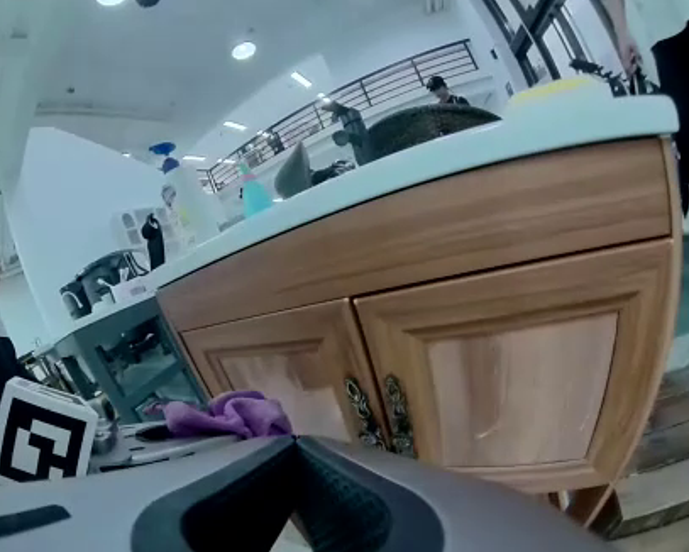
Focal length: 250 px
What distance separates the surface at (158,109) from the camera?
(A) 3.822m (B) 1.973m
A
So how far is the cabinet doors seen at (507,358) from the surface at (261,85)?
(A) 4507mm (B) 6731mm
B
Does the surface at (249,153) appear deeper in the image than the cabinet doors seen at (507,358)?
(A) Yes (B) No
A
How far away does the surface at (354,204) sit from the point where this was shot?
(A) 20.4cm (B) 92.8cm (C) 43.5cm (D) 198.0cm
A
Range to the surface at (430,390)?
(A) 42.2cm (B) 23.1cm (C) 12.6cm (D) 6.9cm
B
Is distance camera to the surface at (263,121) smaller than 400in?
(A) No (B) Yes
B
